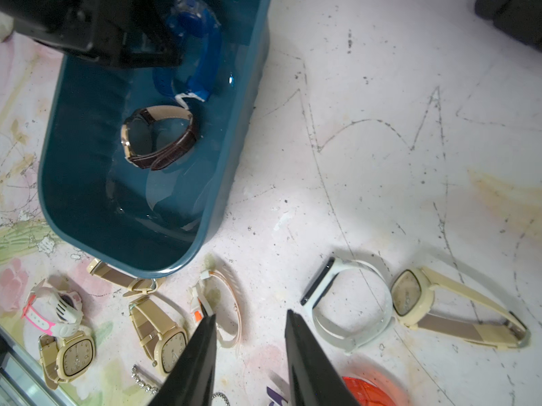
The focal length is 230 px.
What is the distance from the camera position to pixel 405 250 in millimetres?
196

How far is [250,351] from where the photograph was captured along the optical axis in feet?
0.708

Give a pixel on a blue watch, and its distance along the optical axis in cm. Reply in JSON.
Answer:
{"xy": [205, 60], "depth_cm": 19.1}

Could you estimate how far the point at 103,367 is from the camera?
243mm

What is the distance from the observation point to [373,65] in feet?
0.651

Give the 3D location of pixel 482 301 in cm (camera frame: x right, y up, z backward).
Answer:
(13.9, -6.1, -16.7)

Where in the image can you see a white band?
(349, 309)

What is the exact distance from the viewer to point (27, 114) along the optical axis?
261mm

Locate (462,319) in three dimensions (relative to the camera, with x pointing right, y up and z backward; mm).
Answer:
(145, -83, -192)

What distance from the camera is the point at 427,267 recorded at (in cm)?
17.9

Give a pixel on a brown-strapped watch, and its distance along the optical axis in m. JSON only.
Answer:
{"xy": [159, 137], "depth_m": 0.225}

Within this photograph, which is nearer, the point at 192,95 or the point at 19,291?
the point at 192,95

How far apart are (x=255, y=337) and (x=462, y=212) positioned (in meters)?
0.196

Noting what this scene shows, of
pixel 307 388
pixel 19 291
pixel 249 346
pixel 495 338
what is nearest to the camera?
pixel 307 388

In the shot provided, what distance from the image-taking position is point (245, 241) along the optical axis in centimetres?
21.6

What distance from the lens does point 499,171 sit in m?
0.186

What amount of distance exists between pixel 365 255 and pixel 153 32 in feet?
0.817

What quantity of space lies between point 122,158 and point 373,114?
0.251m

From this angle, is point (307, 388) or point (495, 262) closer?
point (307, 388)

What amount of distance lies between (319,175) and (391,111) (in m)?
0.074
